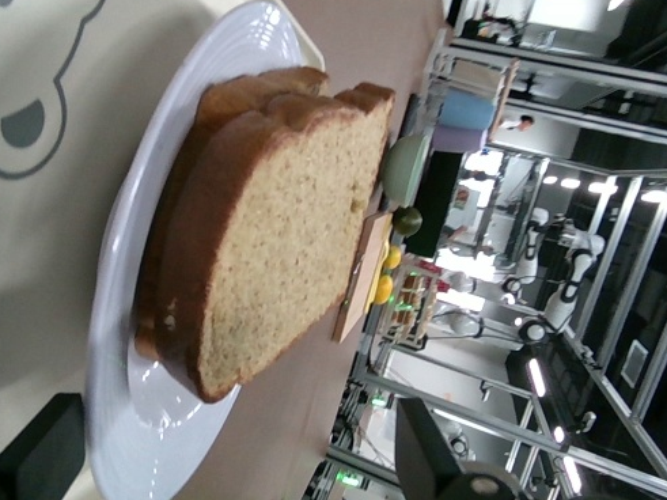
sideways alignment to the plate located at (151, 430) (millimeters)	38 left
the plate approach depth from the gripper tips (millimeters)	40
